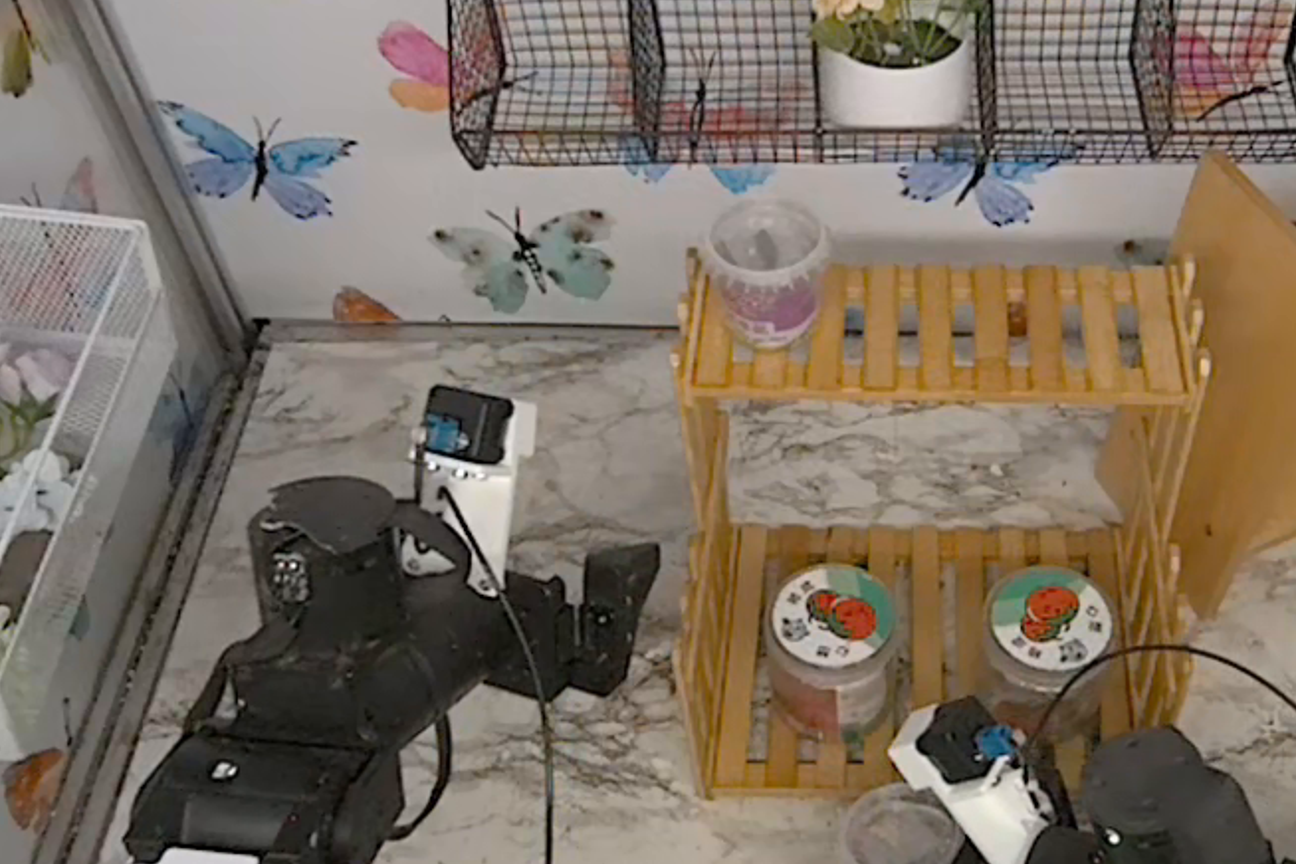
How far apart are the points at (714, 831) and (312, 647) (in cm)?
42.9
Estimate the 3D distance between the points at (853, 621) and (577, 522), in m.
0.280
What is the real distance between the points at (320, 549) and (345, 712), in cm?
6.7
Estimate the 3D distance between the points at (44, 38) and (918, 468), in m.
0.676
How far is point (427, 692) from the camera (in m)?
0.646
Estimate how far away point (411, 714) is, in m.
0.639
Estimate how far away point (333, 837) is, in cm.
55.3
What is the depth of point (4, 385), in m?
0.754
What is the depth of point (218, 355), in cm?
125.9
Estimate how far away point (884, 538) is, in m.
1.089
